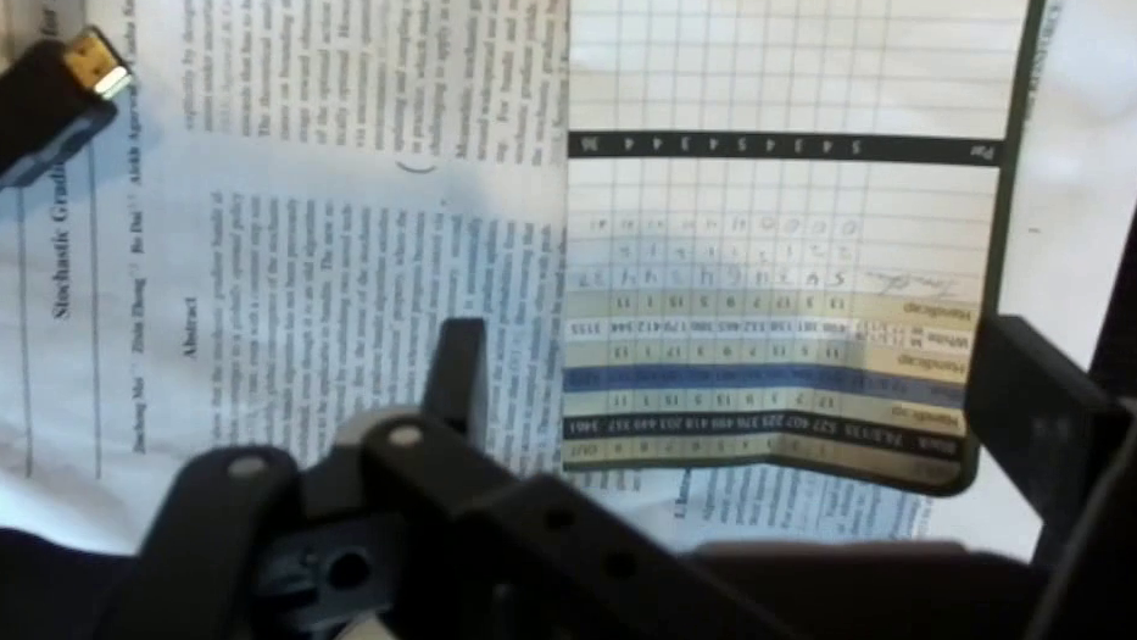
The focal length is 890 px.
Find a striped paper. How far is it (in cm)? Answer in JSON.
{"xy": [780, 54], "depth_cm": 20.2}
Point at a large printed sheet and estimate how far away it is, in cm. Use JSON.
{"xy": [366, 226], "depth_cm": 21.1}
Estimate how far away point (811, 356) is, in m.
0.225
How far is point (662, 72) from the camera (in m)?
0.202
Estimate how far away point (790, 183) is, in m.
0.211
